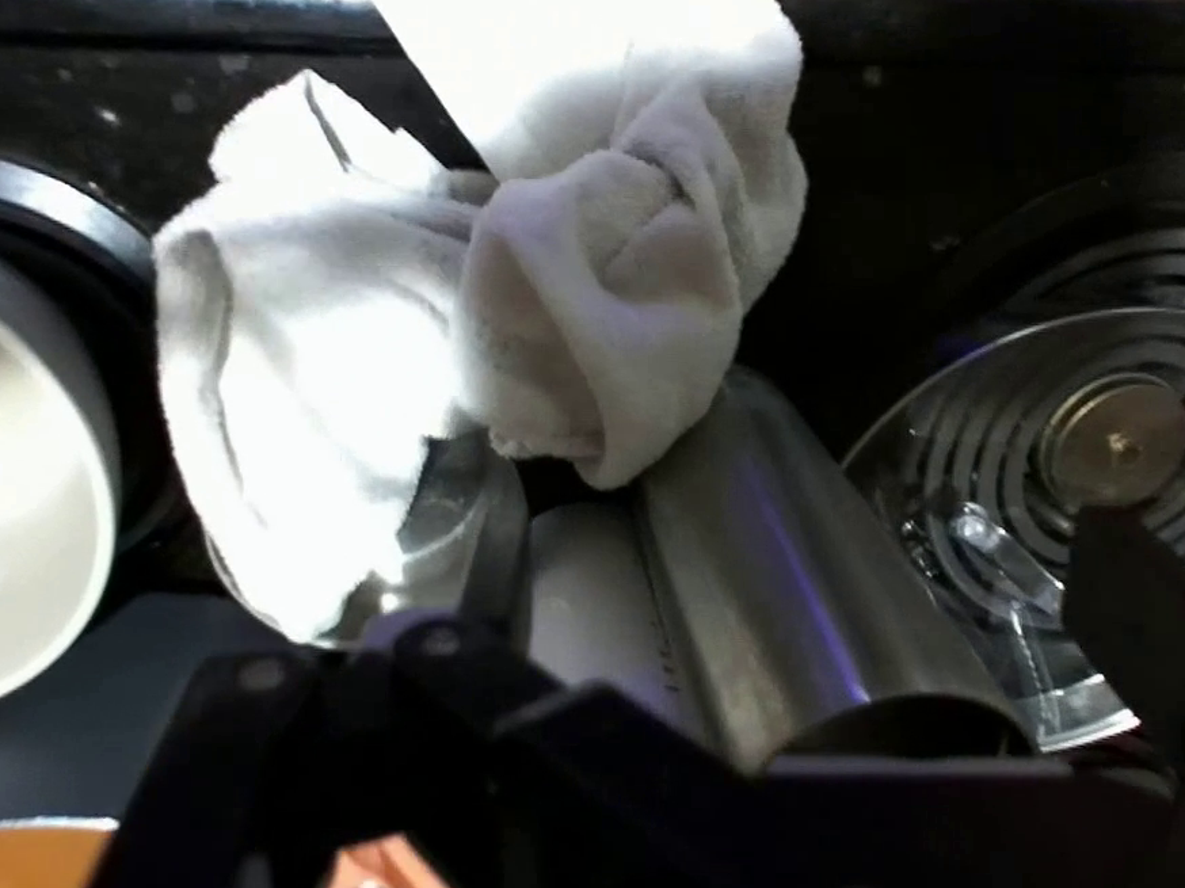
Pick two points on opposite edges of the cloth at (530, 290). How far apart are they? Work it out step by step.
Actual size ≈ 19.0 cm
Endpoints: (157, 290), (762, 290)
Size in the image = 762 - 157 = 605 px
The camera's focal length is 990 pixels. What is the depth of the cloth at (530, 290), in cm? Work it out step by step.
Distance from the camera = focal length × actual size / size in the image = 990 × 19.0 / 605 = 31.1 cm
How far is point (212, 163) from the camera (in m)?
0.32
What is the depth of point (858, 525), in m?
0.28
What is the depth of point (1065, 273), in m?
0.39
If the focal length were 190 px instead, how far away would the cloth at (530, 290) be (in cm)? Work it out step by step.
Distance from the camera = focal length × actual size / size in the image = 190 × 19.0 / 605 = 6.0 cm
